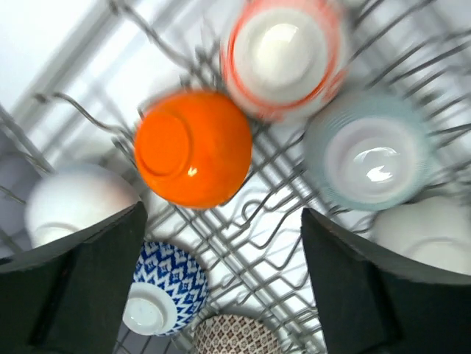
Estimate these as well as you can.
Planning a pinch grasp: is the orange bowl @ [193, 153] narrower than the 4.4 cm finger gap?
no
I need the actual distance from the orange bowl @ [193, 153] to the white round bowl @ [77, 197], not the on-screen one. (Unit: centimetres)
12.8
